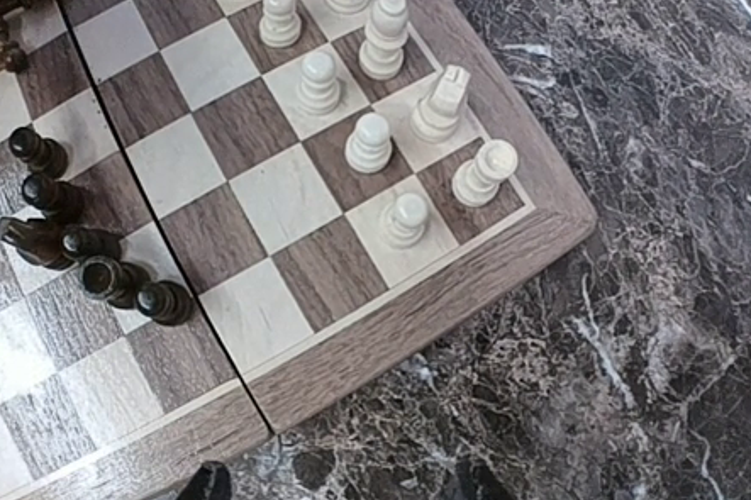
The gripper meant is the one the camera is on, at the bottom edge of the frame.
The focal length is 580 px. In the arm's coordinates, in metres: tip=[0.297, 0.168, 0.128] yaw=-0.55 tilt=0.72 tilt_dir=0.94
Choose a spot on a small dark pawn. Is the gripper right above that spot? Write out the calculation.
Small dark pawn: pixel (165, 302)
Spot straight below the gripper: (322, 418)
Error right in the picture ≈ -0.050 m
Error up in the picture ≈ 0.039 m
Picture right, in the arm's axes = (cos(yaw), sin(yaw)) = (cos(-0.55), sin(-0.55)) = (0.853, -0.523)
Picture up, in the arm's axes = (-sin(yaw), cos(yaw)) = (0.523, 0.853)
Move = error right × picture right + error up × picture up = -0.050 × (0.853, -0.523) + 0.039 × (0.523, 0.853) = (-0.022, 0.059) m
New position = tip + move = (0.297, 0.168) + (-0.022, 0.059) = (0.275, 0.227) m
Distance to move = √((-0.022)² + 0.059²) = 0.063 m
Lined up (within 0.02 m)? 0.063 ≥ 0.02, so no
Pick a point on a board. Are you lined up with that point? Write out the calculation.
Board: pixel (48, 409)
Spot straight below the gripper: (322, 418)
Error right in the picture ≈ -0.099 m
Error up in the picture ≈ 0.000 m
Picture right, in the arm's axes = (cos(yaw), sin(yaw)) = (cos(-0.55), sin(-0.55)) = (0.853, -0.523)
Picture up, in the arm's axes = (-sin(yaw), cos(yaw)) = (0.523, 0.853)
Move = error right × picture right + error up × picture up = -0.099 × (0.853, -0.523) + 0.000 × (0.523, 0.853) = (-0.084, 0.052) m
New position = tip + move = (0.297, 0.168) + (-0.084, 0.052) = (0.213, 0.220) m
Distance to move = √((-0.084)² + 0.052²) = 0.099 m
Lined up (within 0.02 m)? 0.099 ≥ 0.02, so no
